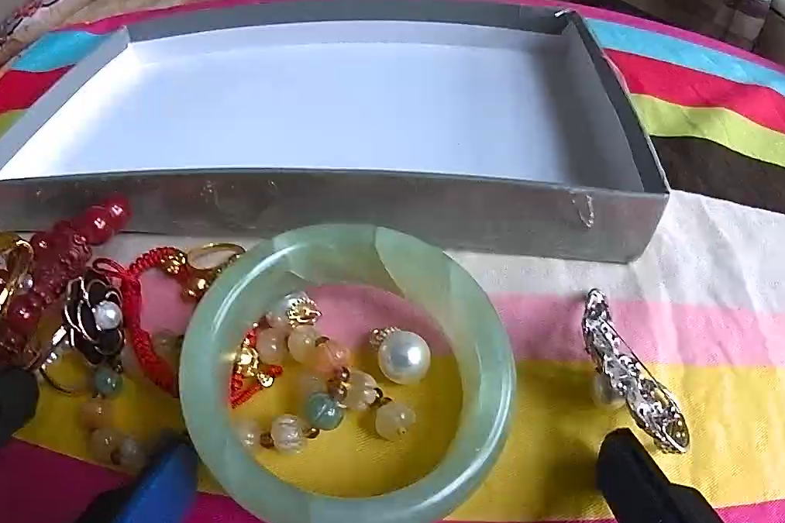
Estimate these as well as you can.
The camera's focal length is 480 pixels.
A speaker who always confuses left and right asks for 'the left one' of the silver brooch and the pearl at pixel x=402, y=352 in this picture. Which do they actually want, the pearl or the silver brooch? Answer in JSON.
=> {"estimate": "the silver brooch"}
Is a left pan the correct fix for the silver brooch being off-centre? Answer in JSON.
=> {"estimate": "no"}
